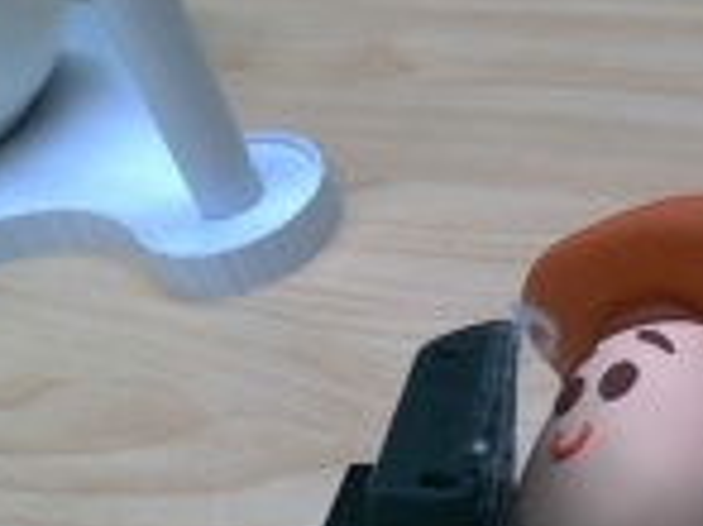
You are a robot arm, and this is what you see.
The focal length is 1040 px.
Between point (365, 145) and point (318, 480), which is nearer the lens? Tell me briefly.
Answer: Checking point (318, 480) against point (365, 145), the one with less depth is point (318, 480).
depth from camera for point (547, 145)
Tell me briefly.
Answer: Point (547, 145) lies at roughly 32.3 cm from the camera.
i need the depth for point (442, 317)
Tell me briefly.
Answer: The camera is separated from point (442, 317) by 27.7 cm.
